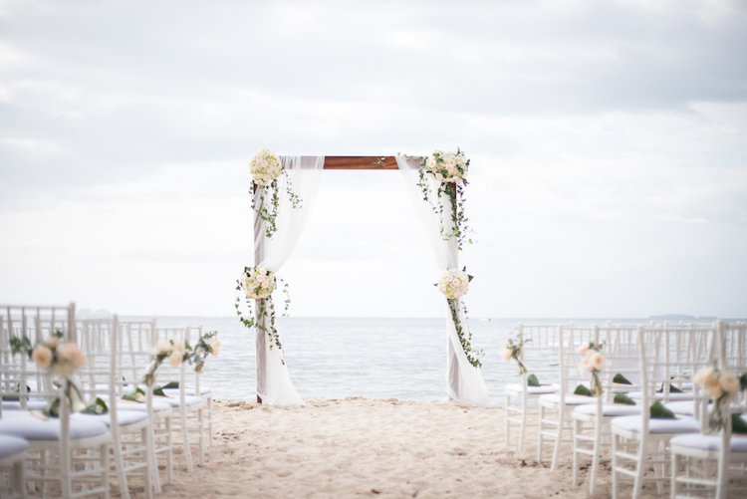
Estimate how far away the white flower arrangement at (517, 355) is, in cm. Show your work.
Endpoints: (518, 335), (519, 374)
Real size ~ 28.7 cm
Apparent size = sqrt((519 - 518)**2 + (374 - 335)**2) = 39 px
Focal length ~ 720 px
Distance from the camera = focal length * real size / apparent size = 720 * 28.7 / 39 = 529.8 cm
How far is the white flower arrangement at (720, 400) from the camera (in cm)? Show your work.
Endpoints: (714, 364), (714, 432)
Real size ~ 30.0 cm
Apparent size = 432 - 364 = 68 px
Distance from the camera = focal length * real size / apparent size = 720 * 30.0 / 68 = 317.6 cm
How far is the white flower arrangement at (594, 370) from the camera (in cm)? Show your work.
Endpoints: (590, 341), (595, 396)
Real size ~ 31.3 cm
Apparent size = sqrt((595 - 590)**2 + (396 - 341)**2) = 55 px
Distance from the camera = focal length * real size / apparent size = 720 * 31.3 / 55 = 409.7 cm
